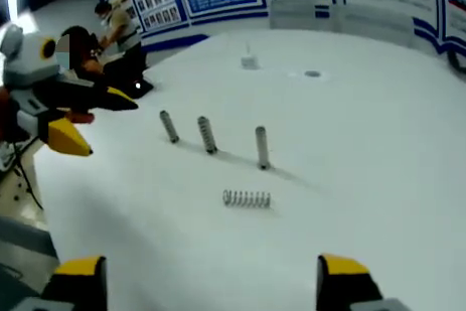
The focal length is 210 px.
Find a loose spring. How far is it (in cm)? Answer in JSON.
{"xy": [247, 198], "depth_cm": 23.2}
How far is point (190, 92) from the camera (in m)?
0.497
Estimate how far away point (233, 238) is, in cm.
20.2
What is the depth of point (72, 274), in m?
0.076
